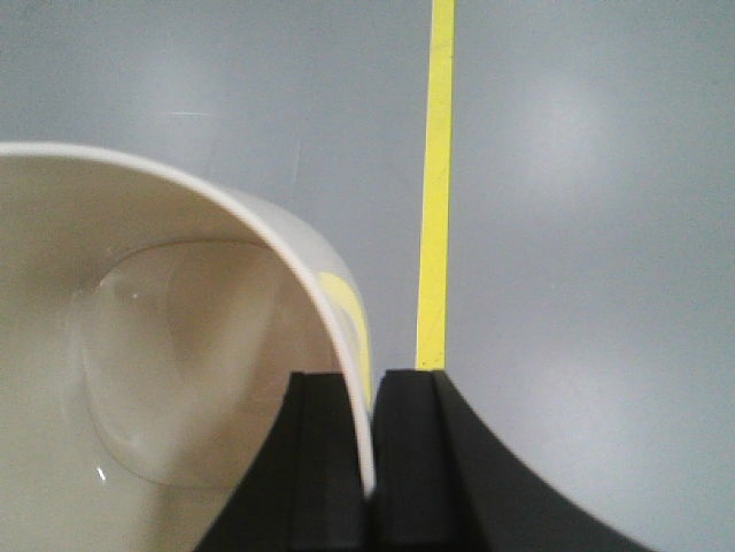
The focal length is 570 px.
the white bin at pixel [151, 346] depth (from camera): 19.2 cm
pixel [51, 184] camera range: 12.8 cm
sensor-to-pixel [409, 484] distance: 8.4 cm
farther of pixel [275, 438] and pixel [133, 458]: pixel [133, 458]
